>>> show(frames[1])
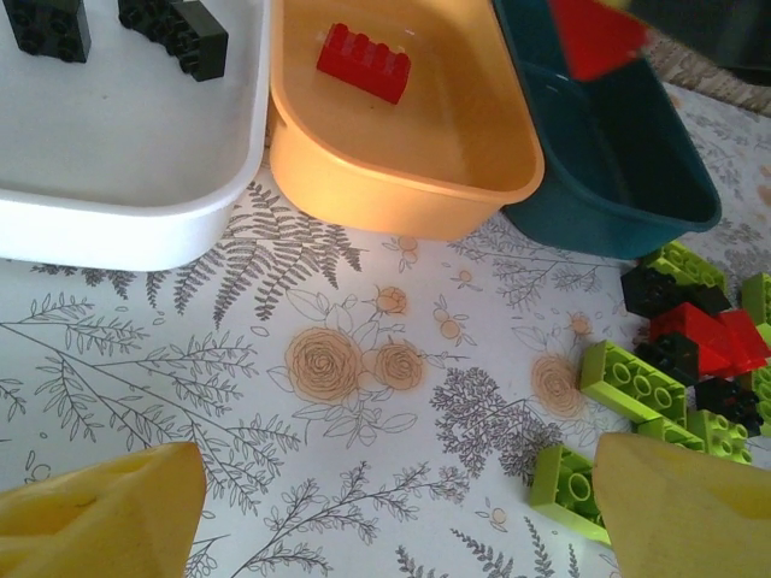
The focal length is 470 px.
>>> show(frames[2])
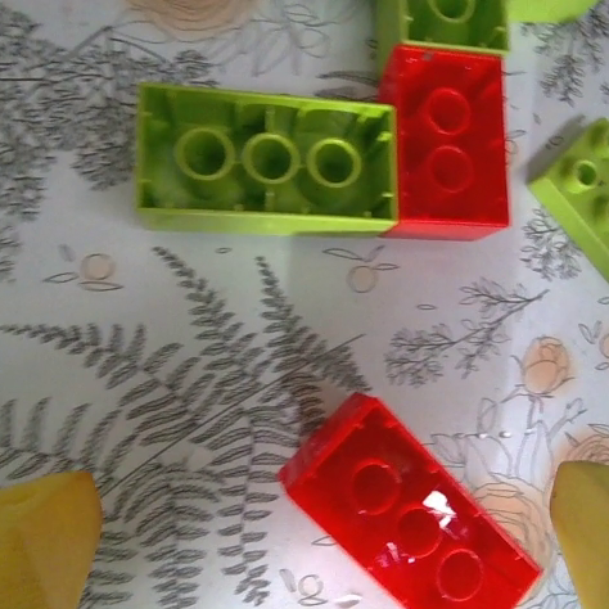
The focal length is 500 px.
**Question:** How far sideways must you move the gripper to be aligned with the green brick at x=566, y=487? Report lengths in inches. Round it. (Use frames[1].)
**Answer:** Probably 3 inches right.

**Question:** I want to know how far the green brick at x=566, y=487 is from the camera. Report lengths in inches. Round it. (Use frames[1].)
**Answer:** About 9 inches from the camera.

